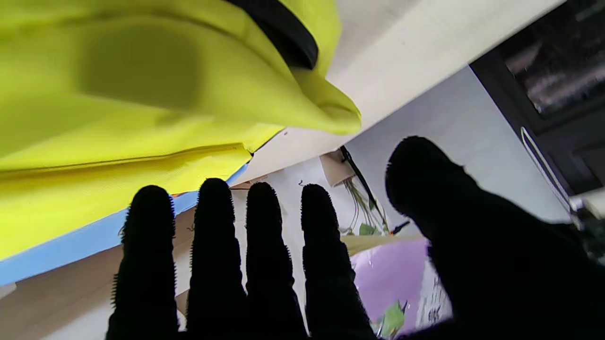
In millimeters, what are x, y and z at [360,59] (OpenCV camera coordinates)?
(87, -137, 322)

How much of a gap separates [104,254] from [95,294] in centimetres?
7.0

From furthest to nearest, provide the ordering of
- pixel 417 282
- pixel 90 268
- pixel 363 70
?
1. pixel 90 268
2. pixel 363 70
3. pixel 417 282

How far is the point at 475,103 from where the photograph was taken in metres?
0.87

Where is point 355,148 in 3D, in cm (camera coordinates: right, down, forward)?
(27.4, -9.0, 110.9)

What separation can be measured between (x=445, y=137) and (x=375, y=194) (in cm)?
33.6

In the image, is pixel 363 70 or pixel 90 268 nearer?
pixel 363 70

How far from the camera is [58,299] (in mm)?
427

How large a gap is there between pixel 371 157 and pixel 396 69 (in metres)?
0.67

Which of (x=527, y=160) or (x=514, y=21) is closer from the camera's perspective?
(x=514, y=21)

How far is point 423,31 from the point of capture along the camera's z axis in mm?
346

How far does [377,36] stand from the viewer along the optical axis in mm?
288

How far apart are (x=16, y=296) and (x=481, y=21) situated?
0.89m

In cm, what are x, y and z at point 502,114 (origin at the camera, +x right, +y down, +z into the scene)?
(69.2, -17.8, 83.6)

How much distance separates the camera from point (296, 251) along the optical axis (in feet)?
2.52

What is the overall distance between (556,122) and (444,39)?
650 millimetres

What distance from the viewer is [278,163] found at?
645 millimetres

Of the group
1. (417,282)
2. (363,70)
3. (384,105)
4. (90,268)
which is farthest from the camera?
(384,105)

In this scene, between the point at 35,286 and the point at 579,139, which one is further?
the point at 579,139

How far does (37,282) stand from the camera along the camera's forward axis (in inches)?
16.71

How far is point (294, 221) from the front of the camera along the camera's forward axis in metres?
0.84

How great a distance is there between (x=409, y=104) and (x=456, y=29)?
607 millimetres

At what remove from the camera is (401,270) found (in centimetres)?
23.0
